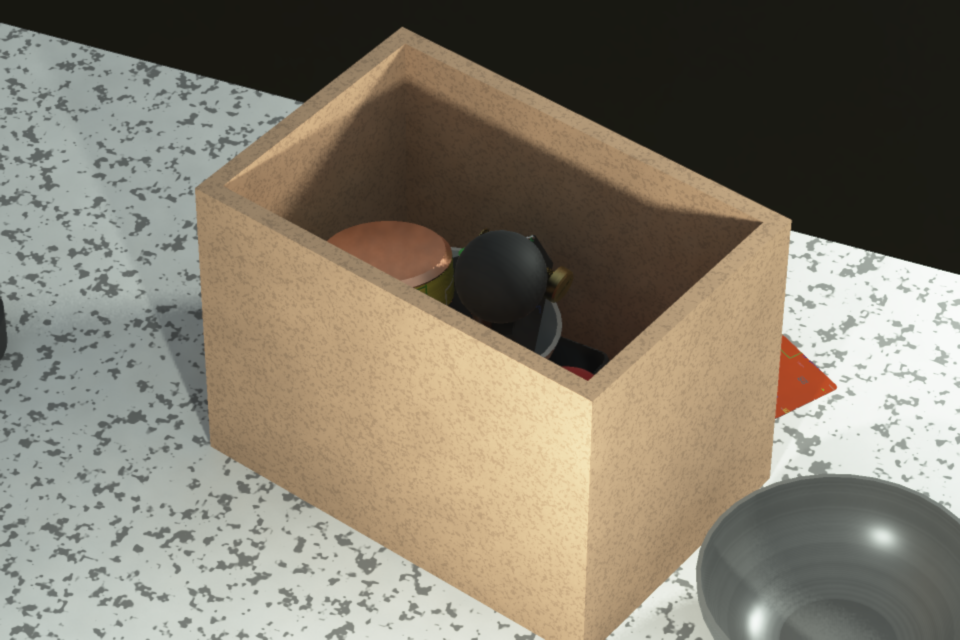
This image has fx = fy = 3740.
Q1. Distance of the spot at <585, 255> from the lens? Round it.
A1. 2.4 metres

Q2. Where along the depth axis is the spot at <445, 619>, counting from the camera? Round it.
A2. 2.3 metres

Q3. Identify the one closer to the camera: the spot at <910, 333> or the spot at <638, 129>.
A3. The spot at <910, 333>

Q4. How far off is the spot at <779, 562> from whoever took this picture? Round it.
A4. 2.3 metres

